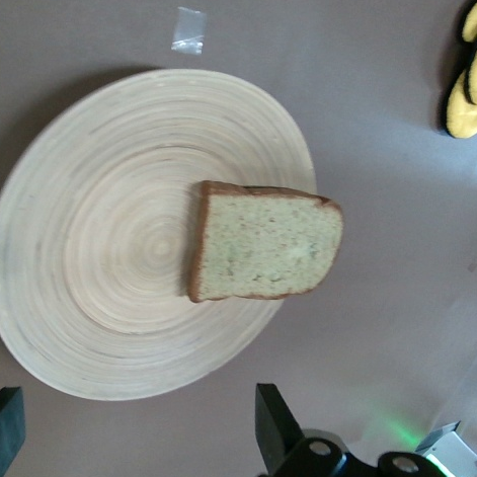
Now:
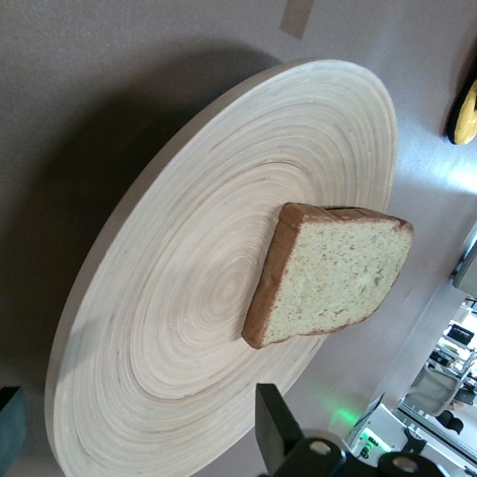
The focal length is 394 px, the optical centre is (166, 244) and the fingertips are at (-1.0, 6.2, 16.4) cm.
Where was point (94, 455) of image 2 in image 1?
[36, 346]
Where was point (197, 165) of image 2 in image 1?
[82, 144]
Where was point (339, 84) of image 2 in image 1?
[203, 85]
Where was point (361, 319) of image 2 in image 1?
[304, 290]
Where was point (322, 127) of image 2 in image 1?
[210, 118]
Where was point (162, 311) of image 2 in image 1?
[93, 254]
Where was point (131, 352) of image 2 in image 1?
[68, 280]
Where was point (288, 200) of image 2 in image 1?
[205, 178]
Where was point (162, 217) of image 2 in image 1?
[65, 178]
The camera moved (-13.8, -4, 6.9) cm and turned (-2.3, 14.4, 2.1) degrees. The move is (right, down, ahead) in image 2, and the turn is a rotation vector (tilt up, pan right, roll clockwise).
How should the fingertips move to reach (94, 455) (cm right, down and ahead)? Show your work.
Match in image 1: (36, 346)
Lens distortion: small
Corrected for the turn = (36, 346) rotated by (2.3, -14.4, -2.1) degrees = (-80, 348)
Disparity in x = -80 − 94 = -174 px
Pixels from centre = -80 − 166 = -246 px
Depth = (focal length × move right − pixels from centre × move ahead) / disparity = (394 × (-13.8) − (-246) × 6.9) / (-174) = (-5437.2 − (-1697.4)) / (-174) = -3739.8 / (-174) = 21.5 cm
Right of the camera = (x − centre x) × depth / focal length = (94 − 166) × 21.5 / 394 = -3.9 cm
Down from the camera = (y − centre y) × depth / focal length = (455 − 244) × 21.5 / 394 = 11.5 cm
From the fingertips = (right, down, depth) − fingertips = (-3.9, 11.5, 21.5) − (-1.0, 6.2, 16.4) = (-2.9, 5.3, 5.1) cm
Between the fingers? no
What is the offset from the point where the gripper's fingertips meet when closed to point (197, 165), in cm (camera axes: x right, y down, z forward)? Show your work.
Match in image 1: (82, 144)
Lens distortion: small
Corrected for the turn = (82, 144) rotated by (2.3, -14.4, -2.1) degrees = (-36, 122)
Disparity in x = -36 − 197 = -233 px
Pixels from centre = -36 − 166 = -202 px
Depth = (focal length × move right − pixels from centre × move ahead) / disparity = (394 × (-13.8) − (-202) × 6.9) / (-233) = (-5437.2 − (-1393.8)) / (-233) = -4043.4 / (-233) = 17.4 cm
Right of the camera = (x − centre x) × depth / focal length = (197 − 166) × 17.4 / 394 = 1.4 cm
Down from the camera = (y − centre y) × depth / focal length = (165 − 244) × 17.4 / 394 = -3.5 cm
From the fingertips = (right, down, depth) − fingertips = (1.4, -3.5, 17.4) − (-1.0, 6.2, 16.4) = (2.4, -9.7, 1.0) cm
Between the fingers? no
